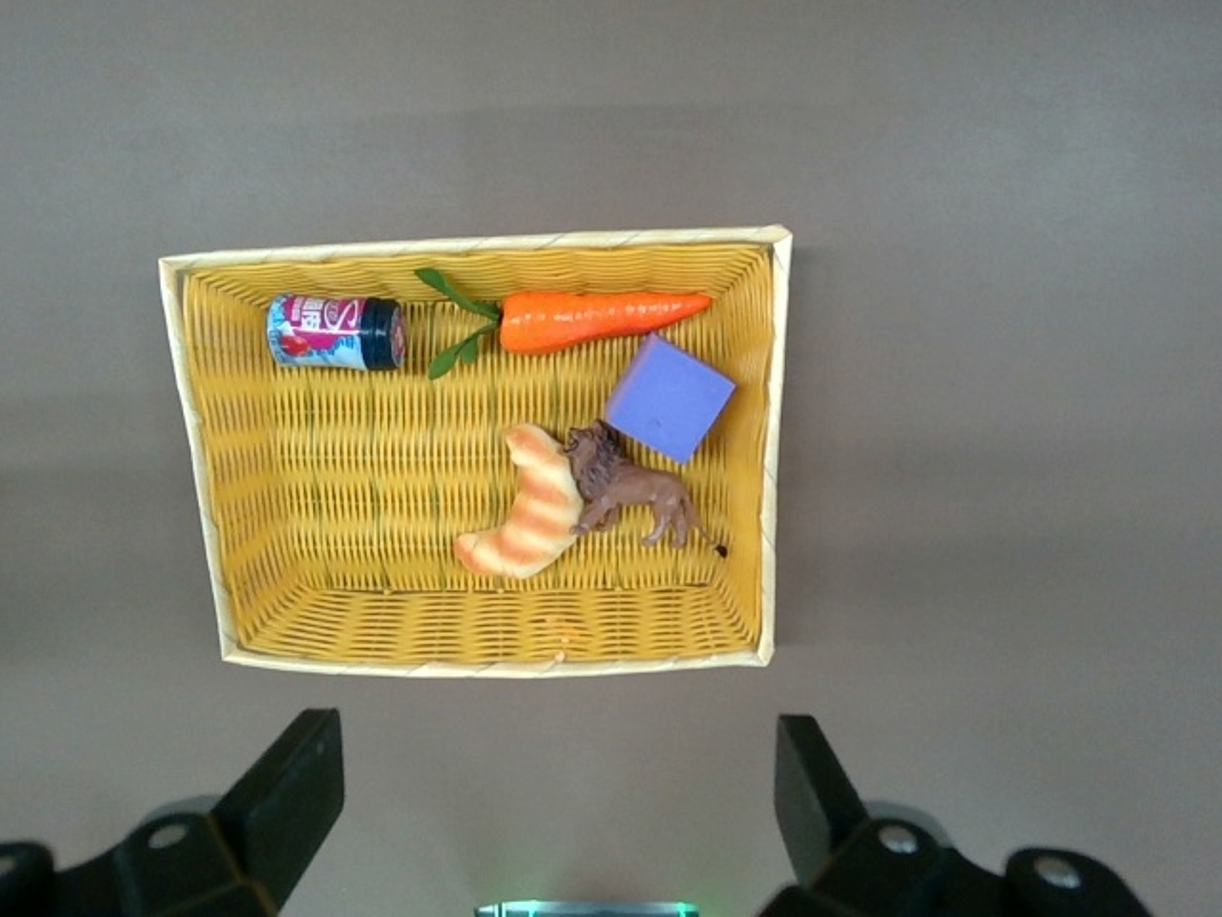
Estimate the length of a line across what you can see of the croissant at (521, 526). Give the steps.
True size ≈ 10.2 cm
Opposite edges: (499, 573), (560, 445)
Size in pixels = sqrt((560 - 499)^2 + (573 - 445)^2) = 142 px
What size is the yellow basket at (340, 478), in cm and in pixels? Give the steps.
True size ≈ 38.1 cm
Opposite edges: (194, 467), (776, 447)
Size in pixels = sqrt((776 - 194)^2 + (467 - 447)^2) = 582 px
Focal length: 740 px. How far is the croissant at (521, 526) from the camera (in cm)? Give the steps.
Distance from the camera = focal length * true size / size in pixels = 740 * 10.2 / 142 = 53.2 cm
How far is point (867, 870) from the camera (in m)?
0.098
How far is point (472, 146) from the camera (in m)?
0.496
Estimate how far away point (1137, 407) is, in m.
0.528
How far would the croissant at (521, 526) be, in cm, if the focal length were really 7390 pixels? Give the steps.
Distance from the camera = focal length * true size / size in pixels = 7390 * 10.2 / 142 = 530.8 cm
